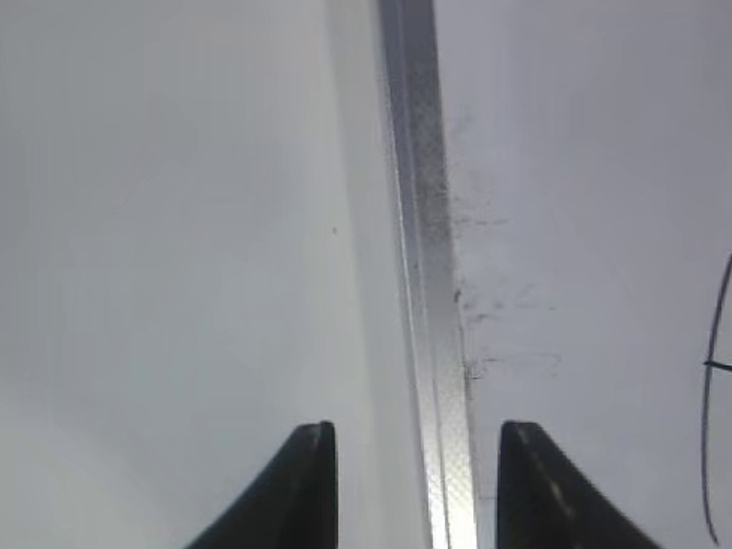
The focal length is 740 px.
The forward distance from the fingertips along the gripper's pointing direction to the grey frame strip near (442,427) is 5 in.
